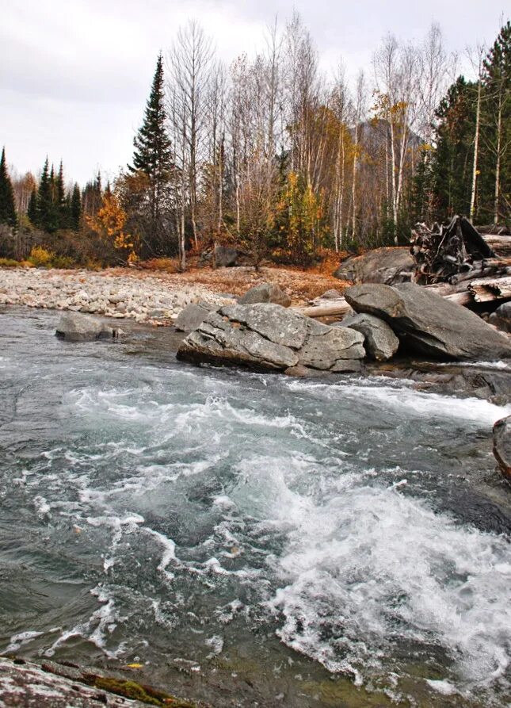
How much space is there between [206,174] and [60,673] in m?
31.0

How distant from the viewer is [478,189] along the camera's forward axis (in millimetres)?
22359

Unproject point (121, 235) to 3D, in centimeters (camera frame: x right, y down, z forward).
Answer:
(-853, -752, 2828)

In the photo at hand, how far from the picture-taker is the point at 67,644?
2107mm

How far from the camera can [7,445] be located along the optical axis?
4355 millimetres

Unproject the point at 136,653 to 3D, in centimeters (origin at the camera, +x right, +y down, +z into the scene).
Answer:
(-56, 141, 209)

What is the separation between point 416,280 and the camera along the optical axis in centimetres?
1363

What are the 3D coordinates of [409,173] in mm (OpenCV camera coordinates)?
(10501, -12278, 30188)

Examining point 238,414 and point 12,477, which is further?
point 238,414

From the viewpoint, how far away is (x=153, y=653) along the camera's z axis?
2096mm

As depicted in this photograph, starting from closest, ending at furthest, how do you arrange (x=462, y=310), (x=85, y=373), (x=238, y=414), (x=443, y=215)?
1. (x=238, y=414)
2. (x=85, y=373)
3. (x=462, y=310)
4. (x=443, y=215)

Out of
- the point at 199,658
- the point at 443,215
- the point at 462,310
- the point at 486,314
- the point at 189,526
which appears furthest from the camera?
the point at 443,215

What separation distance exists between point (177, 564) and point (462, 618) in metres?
1.65

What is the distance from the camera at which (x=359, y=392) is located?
6852 mm

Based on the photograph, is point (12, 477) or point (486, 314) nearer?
point (12, 477)

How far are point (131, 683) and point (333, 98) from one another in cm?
3596

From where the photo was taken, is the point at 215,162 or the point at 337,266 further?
the point at 215,162

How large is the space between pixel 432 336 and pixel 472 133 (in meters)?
20.8

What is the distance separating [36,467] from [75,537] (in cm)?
124

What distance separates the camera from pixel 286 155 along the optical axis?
30.4m

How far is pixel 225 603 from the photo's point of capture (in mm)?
2473

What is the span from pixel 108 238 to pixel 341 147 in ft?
53.5

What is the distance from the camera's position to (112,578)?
2611 millimetres
